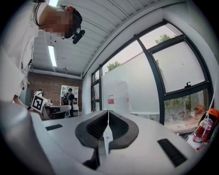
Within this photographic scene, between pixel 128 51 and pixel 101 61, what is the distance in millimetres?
1156

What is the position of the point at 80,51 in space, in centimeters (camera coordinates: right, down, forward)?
(-112.0, -136.2, 161.9)

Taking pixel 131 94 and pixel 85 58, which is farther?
pixel 85 58

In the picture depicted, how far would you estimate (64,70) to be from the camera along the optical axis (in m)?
2.503

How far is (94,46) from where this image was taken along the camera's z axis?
1525 millimetres

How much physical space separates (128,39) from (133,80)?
1177 mm

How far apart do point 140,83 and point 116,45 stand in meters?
1.309

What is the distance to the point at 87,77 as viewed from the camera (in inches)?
104.95

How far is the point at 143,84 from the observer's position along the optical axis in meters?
0.865

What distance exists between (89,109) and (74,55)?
2.533m

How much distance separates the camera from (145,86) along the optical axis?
0.836 m

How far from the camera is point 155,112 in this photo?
634mm

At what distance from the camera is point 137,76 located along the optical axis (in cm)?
97.2

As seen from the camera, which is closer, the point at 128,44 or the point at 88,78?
the point at 128,44

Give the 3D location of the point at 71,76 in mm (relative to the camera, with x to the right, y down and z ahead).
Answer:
(-2412, -604, 2778)

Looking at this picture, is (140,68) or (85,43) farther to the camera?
(85,43)

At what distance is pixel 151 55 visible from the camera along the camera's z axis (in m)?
0.699
